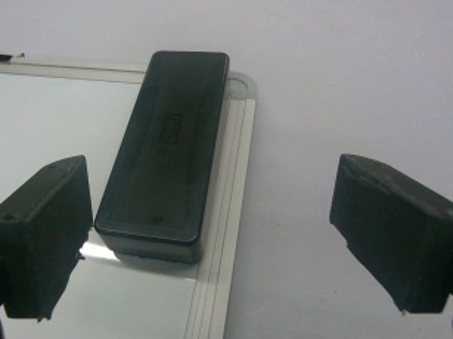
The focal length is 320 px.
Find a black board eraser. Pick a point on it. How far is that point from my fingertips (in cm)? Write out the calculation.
Where the fingertips would meet: pixel (213, 195), depth ≈ 11.2 cm
Black board eraser: pixel (152, 205), depth ≈ 15.1 cm
Ahead = object depth - fingertip depth = 15.1 - 11.2 = 3.9 cm
Right of the fingertips ≈ -2.6 cm
Down from the fingertips ≈ 0.7 cm
Distance = √(ahead² + right² + down²) = √(3.9² + (-2.6)² + 0.7²) = 4.7 cm
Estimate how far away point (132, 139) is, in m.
0.17
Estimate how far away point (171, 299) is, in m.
0.16
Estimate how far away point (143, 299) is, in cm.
15.9
